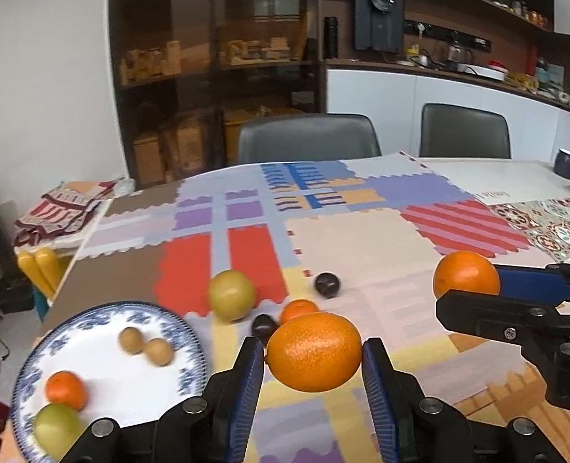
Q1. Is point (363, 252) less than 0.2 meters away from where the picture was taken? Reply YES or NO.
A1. NO

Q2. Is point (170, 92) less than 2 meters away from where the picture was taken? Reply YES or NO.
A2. YES

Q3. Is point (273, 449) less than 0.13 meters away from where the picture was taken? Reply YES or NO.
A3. NO

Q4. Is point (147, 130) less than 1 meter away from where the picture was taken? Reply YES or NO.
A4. NO

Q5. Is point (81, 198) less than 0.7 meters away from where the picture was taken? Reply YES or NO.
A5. NO

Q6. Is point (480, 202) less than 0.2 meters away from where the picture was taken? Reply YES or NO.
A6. NO

